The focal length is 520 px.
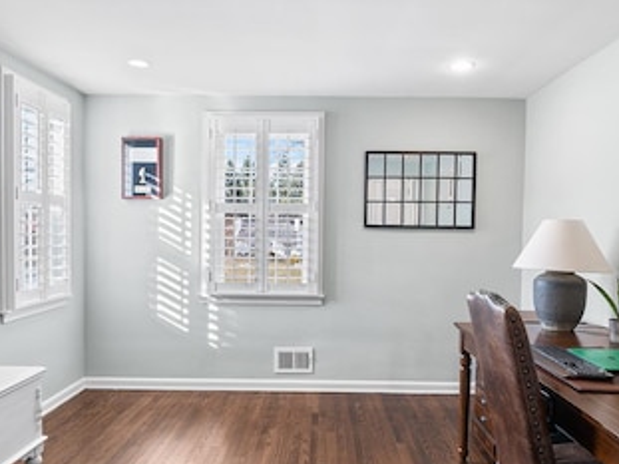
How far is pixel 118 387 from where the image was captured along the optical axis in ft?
13.8

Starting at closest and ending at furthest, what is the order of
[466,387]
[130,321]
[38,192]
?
[466,387], [38,192], [130,321]

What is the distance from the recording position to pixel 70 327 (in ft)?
13.1

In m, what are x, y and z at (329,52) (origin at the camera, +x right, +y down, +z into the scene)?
(0.12, -1.07, 3.14)

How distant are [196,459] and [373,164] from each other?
2.48 m

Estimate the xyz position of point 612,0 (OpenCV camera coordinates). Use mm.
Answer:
(1389, -1055, 2381)

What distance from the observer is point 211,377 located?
420 centimetres

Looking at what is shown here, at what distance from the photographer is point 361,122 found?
4171 millimetres

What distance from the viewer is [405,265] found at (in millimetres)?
4173

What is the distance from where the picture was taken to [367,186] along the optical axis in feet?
13.7

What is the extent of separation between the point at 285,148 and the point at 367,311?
1.46 meters

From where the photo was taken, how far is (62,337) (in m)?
3.89

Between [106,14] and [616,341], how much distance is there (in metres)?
2.92

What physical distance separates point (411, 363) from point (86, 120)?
10.7ft

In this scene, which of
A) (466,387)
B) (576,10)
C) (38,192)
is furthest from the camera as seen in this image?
(38,192)

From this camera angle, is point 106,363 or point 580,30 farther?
point 106,363

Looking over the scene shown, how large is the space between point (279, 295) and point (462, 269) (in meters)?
1.48

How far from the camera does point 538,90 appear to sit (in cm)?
390

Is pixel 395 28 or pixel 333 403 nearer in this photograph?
pixel 395 28

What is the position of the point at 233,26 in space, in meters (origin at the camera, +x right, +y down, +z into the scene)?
(-0.39, -1.07, 2.76)

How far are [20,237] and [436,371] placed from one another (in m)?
3.17

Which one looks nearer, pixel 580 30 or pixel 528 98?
pixel 580 30

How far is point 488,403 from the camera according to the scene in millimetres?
1849
